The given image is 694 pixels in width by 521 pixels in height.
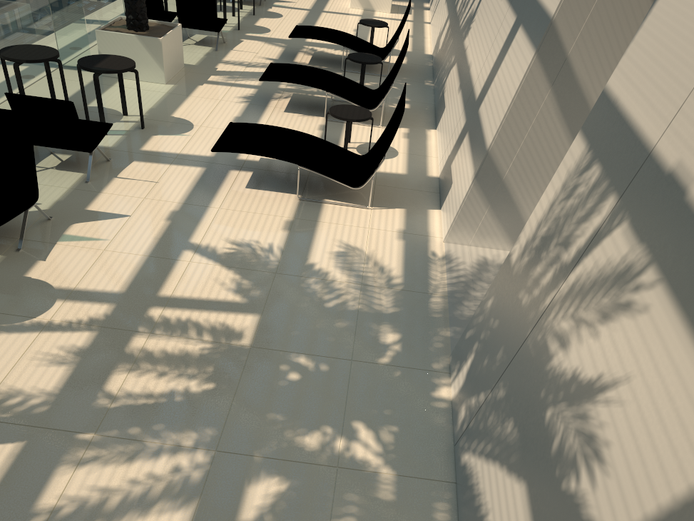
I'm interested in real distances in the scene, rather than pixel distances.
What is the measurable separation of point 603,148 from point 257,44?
10.2 metres

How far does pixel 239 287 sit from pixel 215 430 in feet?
5.81

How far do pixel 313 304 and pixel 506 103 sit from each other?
2631 mm

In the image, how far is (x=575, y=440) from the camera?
2.75 metres

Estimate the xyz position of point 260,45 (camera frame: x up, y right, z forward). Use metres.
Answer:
(4.02, -1.64, 12.76)

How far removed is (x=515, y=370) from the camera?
371 cm

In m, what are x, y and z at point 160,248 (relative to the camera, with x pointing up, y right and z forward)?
(0.10, -1.81, 6.13)

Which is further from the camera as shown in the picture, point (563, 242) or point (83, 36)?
point (83, 36)

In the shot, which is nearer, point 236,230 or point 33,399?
point 33,399

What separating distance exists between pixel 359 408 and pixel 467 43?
6.75 meters

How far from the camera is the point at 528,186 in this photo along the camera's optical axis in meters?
6.41

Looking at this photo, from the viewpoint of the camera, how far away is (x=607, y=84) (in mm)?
3956

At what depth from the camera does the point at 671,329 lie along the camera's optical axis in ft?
7.91

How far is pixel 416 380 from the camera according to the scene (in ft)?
15.8

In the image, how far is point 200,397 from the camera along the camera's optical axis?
4.43m

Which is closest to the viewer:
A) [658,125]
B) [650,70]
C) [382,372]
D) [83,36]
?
[658,125]

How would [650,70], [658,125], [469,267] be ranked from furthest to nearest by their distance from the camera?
[469,267] → [650,70] → [658,125]

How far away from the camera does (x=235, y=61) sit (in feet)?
38.4

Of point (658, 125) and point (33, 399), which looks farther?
point (33, 399)

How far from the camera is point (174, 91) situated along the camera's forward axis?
394 inches

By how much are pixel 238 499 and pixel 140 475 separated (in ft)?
2.15

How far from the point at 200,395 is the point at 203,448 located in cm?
52

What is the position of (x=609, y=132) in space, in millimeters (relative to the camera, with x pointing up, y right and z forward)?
(704, 1474, 3669)
